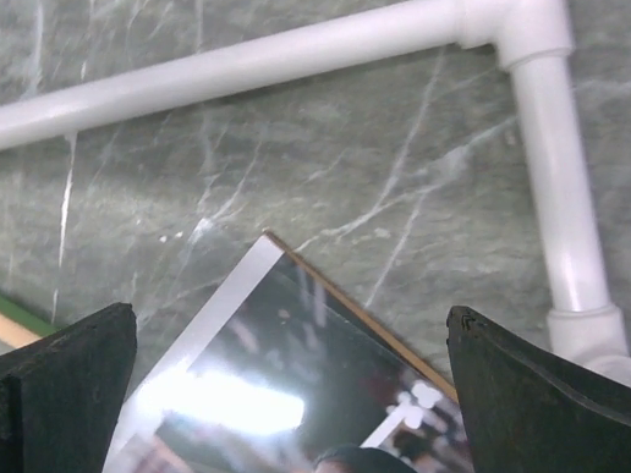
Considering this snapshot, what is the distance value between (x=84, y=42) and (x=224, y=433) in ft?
0.837

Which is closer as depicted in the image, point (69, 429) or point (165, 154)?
point (69, 429)

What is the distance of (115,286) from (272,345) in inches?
4.23

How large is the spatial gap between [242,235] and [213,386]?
93 millimetres

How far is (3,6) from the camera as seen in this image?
33.9cm

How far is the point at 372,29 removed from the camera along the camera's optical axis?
273mm

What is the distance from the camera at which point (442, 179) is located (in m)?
0.292

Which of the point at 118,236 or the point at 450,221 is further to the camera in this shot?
the point at 118,236

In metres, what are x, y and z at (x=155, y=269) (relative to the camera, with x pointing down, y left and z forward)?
(0.020, 0.098, 0.325)

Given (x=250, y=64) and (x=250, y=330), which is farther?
(x=250, y=330)

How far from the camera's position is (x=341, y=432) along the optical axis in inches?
11.87

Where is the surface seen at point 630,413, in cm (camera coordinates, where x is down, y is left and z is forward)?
(2.5, -4.4, 7.3)

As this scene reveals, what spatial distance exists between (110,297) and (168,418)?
83 millimetres

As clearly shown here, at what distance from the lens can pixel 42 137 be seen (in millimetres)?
321

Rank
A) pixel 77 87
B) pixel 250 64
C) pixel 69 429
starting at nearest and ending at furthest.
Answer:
pixel 69 429
pixel 250 64
pixel 77 87

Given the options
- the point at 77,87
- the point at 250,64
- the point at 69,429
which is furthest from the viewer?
the point at 77,87

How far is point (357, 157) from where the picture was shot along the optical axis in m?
0.300

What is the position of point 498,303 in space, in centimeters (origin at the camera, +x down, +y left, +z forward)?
(3.7, -9.9, 28.9)

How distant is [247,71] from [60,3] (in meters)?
0.143

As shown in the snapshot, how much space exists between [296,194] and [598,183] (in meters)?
0.161

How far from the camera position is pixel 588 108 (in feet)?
0.910

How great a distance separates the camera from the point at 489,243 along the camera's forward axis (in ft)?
0.947

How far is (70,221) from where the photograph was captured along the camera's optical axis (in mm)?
334
